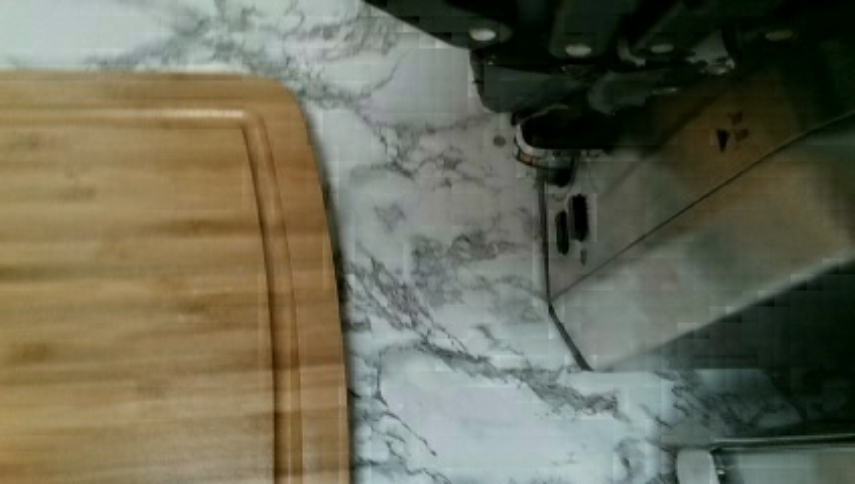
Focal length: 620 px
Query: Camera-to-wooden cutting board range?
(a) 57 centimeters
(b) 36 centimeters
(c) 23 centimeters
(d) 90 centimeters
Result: (c) 23 centimeters
